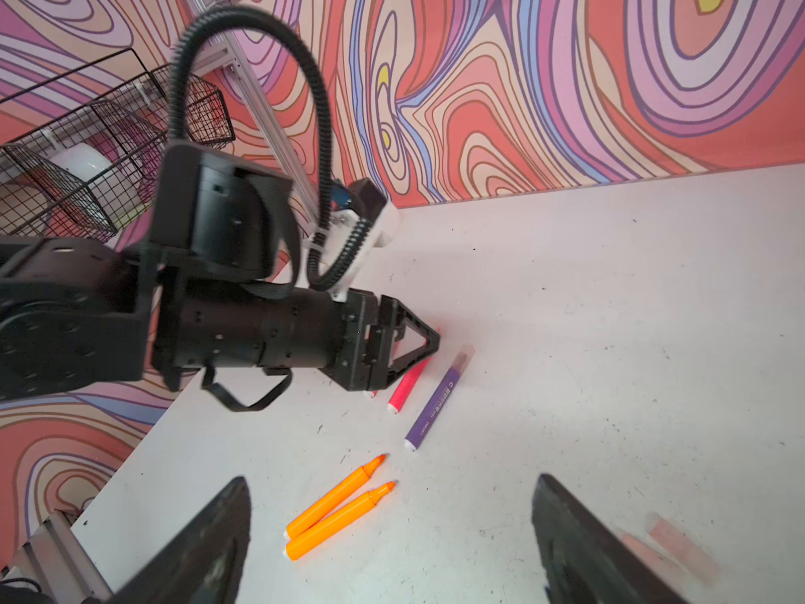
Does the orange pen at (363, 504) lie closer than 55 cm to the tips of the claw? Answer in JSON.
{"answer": true}
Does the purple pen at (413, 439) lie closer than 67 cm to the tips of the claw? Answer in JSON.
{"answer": true}
